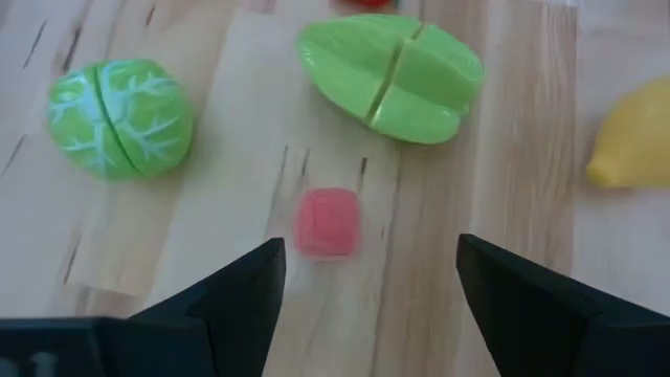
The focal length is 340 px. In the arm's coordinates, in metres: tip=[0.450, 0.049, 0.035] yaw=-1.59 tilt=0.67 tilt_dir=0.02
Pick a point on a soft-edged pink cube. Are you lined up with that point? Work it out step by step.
Soft-edged pink cube: pixel (327, 222)
Spot straight below the gripper: (365, 263)
Error right in the picture ≈ -0.014 m
Error up in the picture ≈ 0.014 m
Picture right, in the arm's axes = (cos(yaw), sin(yaw)) = (cos(-1.59), sin(-1.59)) = (-0.019, -1.000)
Picture up, in the arm's axes = (-sin(yaw), cos(yaw)) = (1.000, -0.019)
Move = error right × picture right + error up × picture up = -0.014 × (-0.019, -1.000) + 0.014 × (1.000, -0.019) = (0.014, 0.014) m
New position = tip + move = (0.450, 0.049) + (0.014, 0.014) = (0.464, 0.063) m
Distance to move = √(0.014² + 0.014²) = 0.01980 m
Lined up (within 0.02 m)? 0.01980 < 0.02, so yes
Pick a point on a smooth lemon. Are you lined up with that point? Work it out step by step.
Smooth lemon: pixel (633, 136)
Spot straight below the gripper: (365, 263)
Error right in the picture ≈ 0.098 m
Error up in the picture ≈ 0.041 m
Picture right, in the arm's axes = (cos(yaw), sin(yaw)) = (cos(-1.59), sin(-1.59)) = (-0.019, -1.000)
Picture up, in the arm's axes = (-sin(yaw), cos(yaw)) = (1.000, -0.019)
Move = error right × picture right + error up × picture up = 0.098 × (-0.019, -1.000) + 0.041 × (1.000, -0.019) = (0.039, -0.099) m
New position = tip + move = (0.450, 0.049) + (0.039, -0.099) = (0.489, -0.050) m
Distance to move = √(0.039² + (-0.099)²) = 0.106 m
Lined up (within 0.02 m)? 0.106 ≥ 0.02, so no
